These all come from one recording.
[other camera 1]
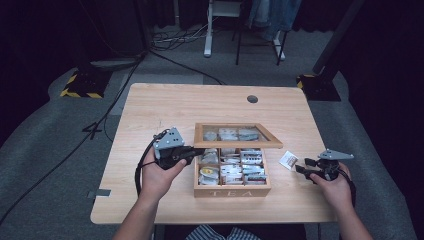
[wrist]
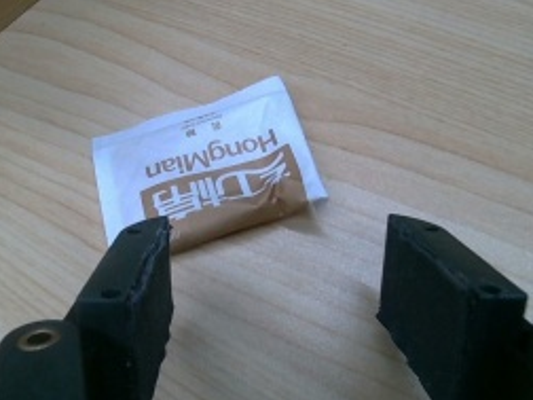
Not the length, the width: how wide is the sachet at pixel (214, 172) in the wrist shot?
Measured across, the sachet at pixel (214, 172) in the wrist shot comes to 2.4 inches.

